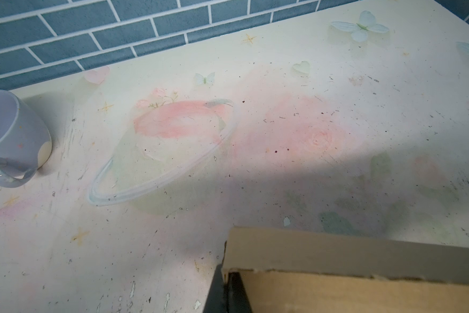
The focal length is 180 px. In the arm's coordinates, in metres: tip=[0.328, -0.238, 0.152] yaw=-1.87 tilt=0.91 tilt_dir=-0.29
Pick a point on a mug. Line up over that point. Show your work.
Mug: at (14, 144)
Going straight down, the gripper lands at: (224, 264)
Error right in the image ≈ -0.280 m
Error up in the image ≈ 0.138 m
Image right, in the arm's axes = (cos(yaw), sin(yaw)) = (cos(-1.87), sin(-1.87)) = (-0.295, -0.956)
Image up, in the arm's axes = (-sin(yaw), cos(yaw)) = (0.956, -0.295)
Move = error right · image right + error up · image up = -0.280 · (-0.295, -0.956) + 0.138 · (0.956, -0.295) = (0.215, 0.227) m
New position = tip + move = (0.328, -0.238) + (0.215, 0.227) = (0.543, -0.011) m
Length of the move = √(0.215² + 0.227²) = 0.313 m
Lined up to begin with (within 0.02 m)? 0.313 ≥ 0.02, so no
